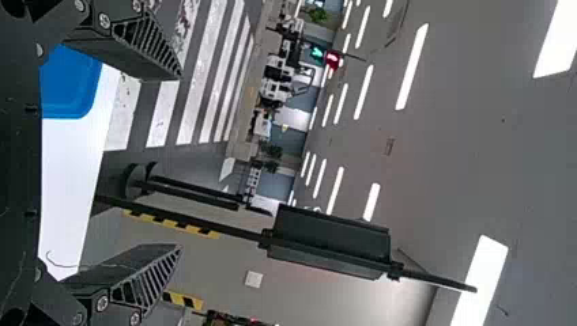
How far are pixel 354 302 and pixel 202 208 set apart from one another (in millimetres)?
1493

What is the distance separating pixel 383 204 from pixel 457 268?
1740 mm

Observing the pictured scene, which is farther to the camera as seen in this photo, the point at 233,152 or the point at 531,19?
the point at 233,152

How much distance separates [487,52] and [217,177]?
191.40 inches

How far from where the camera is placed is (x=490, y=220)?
2113 millimetres

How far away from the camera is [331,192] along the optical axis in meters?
6.92

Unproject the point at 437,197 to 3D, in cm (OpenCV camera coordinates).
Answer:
(143.1, 35.1, 283.1)

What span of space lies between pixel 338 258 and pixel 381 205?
262.1 cm

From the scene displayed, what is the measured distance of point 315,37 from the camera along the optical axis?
10.27 metres

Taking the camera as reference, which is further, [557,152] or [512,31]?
[512,31]

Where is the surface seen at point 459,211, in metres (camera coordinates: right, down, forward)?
(1.438, 0.423, 2.476)

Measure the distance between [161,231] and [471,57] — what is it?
10.665 ft

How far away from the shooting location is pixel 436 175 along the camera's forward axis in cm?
294.0

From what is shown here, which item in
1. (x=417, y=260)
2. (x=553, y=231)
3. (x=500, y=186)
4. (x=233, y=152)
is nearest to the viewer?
(x=553, y=231)

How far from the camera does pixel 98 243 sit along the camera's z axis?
204.9 centimetres

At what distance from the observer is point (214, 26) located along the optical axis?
3.37 m

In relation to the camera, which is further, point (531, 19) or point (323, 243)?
point (531, 19)

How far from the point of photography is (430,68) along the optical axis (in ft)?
11.92

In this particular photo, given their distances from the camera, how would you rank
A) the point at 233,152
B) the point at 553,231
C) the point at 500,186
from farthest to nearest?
the point at 233,152 → the point at 500,186 → the point at 553,231

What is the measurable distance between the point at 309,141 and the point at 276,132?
1251 mm

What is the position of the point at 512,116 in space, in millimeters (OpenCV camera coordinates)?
(1661, -338, 2173)

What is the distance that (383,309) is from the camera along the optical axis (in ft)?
7.92

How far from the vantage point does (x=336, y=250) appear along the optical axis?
1.68 metres
